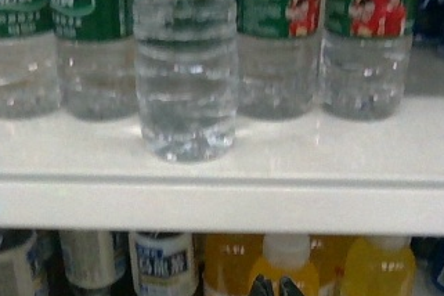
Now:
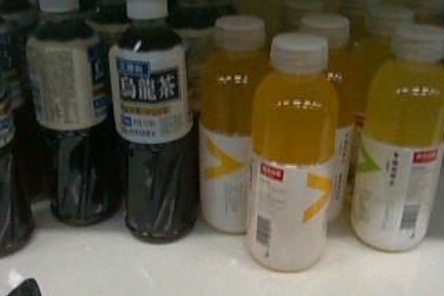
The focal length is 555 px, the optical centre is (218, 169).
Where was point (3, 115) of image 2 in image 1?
[40, 285]
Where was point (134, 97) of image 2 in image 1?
[150, 273]
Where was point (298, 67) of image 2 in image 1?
[285, 259]
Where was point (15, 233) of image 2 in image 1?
out of view
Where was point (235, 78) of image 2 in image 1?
[234, 248]
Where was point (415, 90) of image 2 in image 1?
[384, 265]
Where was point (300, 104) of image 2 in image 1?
hidden
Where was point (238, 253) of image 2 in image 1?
out of view
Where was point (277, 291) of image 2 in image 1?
out of view
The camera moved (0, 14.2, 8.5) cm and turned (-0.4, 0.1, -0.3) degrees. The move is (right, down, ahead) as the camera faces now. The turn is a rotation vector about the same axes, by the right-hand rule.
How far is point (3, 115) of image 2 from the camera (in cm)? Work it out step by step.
Same point in image 1: (40, 285)
Lens distortion: small
Corrected for the turn = (40, 285) rotated by (0.4, -0.1, 0.3) degrees = (39, 280)
Shift in y = 280 - 115 = 165 px
Pixels from centre = 280 - 169 = 111 px
Depth = (focal length * move down - pixels from centre * move ahead) / shift = (555 * 14.2 - 111 * 8.5) / 165 = (7881 - 943.5) / 165 = 6937.5 / 165 = 42.0 cm
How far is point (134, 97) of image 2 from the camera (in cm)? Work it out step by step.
Same point in image 1: (150, 273)
Lens distortion: small
Corrected for the turn = (150, 273) rotated by (0.4, -0.1, 0.3) degrees = (149, 269)
Shift in y = 269 - 97 = 172 px
Pixels from centre = 269 - 169 = 100 px
Depth = (focal length * move down - pixels from centre * move ahead) / shift = (555 * 14.2 - 100 * 8.5) / 172 = (7881 - 850) / 172 = 7031 / 172 = 40.9 cm
